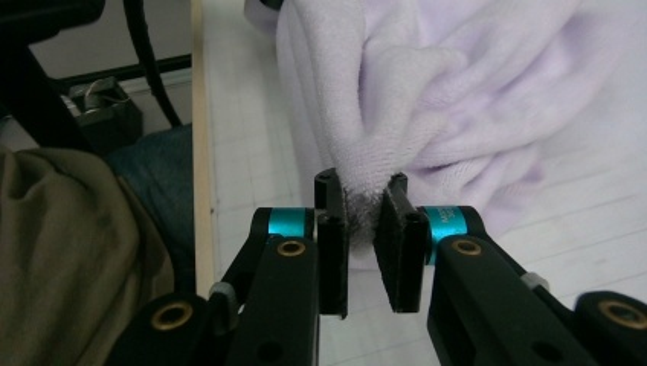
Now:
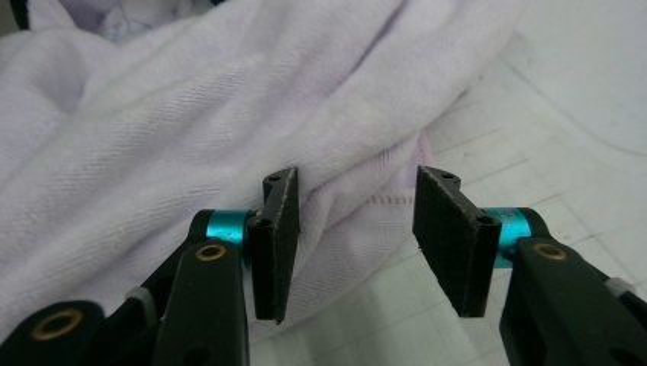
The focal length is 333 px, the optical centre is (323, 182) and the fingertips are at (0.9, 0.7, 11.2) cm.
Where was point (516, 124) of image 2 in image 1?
[601, 144]
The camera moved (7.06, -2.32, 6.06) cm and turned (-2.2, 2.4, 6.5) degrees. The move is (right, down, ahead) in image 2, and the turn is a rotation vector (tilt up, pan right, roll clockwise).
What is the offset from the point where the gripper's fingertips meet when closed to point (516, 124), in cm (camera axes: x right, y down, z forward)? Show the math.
Match in image 1: (601, 144)
Lens distortion: small
With the camera's turn undone = (601, 144) rotated by (2.2, -2.4, -6.5) degrees = (573, 103)
Disparity in x = 573 - 516 = 57 px
Pixels from centre = 573 - 323 = 250 px
Depth = (focal length * move right - pixels from centre * move ahead) / disparity = (333 * 7.06 - 250 * 6.06) / 57 = (2350.98 - 1515) / 57 = 835.98 / 57 = 14.7 cm
Right of the camera ≈ 8.7 cm
Down from the camera ≈ -2.6 cm
Offset = (right, down, depth) - fingertips = (8.7, -2.6, 14.7) - (0.9, 0.7, 11.2) = (7.8, -3.3, 3.5) cm
Is that point where the fingertips would close? no
